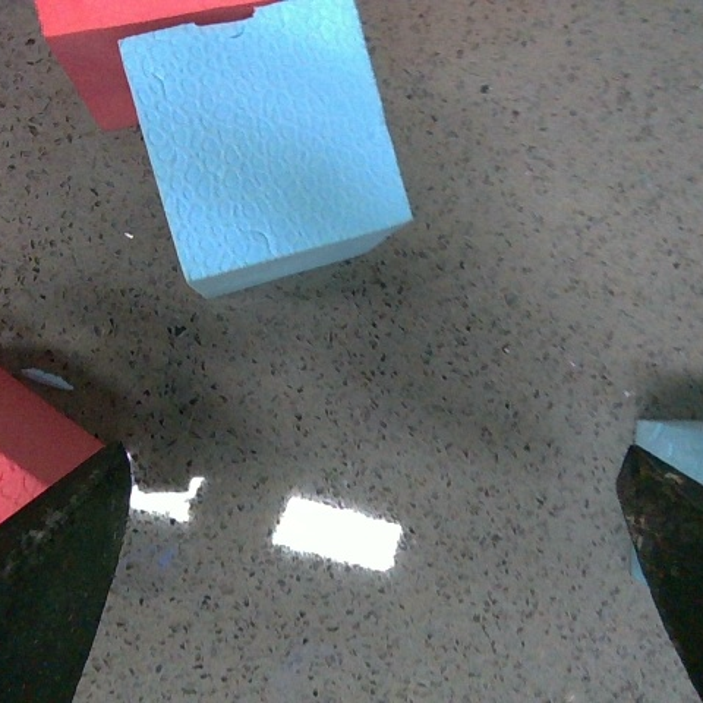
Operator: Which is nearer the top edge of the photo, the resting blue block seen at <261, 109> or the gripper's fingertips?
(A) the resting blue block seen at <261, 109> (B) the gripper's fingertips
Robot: A
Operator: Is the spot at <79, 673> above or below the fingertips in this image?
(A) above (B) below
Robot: B
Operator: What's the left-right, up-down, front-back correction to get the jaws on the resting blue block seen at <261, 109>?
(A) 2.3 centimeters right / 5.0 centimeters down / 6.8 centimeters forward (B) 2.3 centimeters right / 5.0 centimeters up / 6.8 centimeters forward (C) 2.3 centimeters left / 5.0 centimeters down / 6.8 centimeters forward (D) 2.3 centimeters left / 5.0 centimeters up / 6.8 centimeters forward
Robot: D
